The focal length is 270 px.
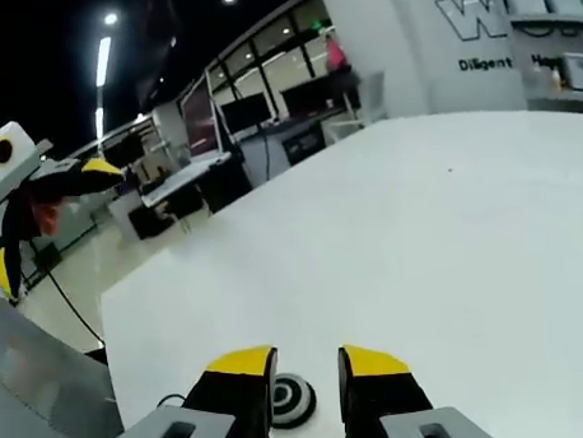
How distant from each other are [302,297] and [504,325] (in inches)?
7.90

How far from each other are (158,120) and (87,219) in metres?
2.398

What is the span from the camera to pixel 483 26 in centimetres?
132.6

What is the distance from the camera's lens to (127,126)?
177.30 inches

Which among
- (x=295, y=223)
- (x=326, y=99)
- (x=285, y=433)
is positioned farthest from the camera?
(x=326, y=99)

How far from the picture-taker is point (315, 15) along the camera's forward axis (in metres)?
2.824

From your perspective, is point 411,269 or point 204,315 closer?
point 411,269

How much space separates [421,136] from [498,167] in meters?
0.325

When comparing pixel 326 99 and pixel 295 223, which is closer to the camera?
pixel 295 223

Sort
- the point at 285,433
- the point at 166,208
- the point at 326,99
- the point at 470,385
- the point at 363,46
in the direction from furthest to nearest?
the point at 166,208
the point at 326,99
the point at 363,46
the point at 285,433
the point at 470,385

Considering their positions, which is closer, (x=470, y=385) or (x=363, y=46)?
(x=470, y=385)

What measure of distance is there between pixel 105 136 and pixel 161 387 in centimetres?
570.9

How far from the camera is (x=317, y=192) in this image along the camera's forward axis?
1.744ft

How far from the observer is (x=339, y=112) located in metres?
2.272

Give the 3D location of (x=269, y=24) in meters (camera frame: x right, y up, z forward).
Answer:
(-0.379, 2.880, 3.246)

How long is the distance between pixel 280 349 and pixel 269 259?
0.533 feet

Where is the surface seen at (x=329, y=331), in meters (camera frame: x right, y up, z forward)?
(0.032, -0.101, 0.224)

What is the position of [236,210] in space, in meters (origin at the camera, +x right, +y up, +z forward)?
(-0.128, 0.019, 0.614)

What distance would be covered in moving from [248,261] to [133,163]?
3.624 metres

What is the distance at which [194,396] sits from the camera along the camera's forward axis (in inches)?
2.59

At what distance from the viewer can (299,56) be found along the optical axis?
3284 mm

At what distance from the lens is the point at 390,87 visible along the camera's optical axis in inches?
76.32

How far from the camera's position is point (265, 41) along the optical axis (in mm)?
3449
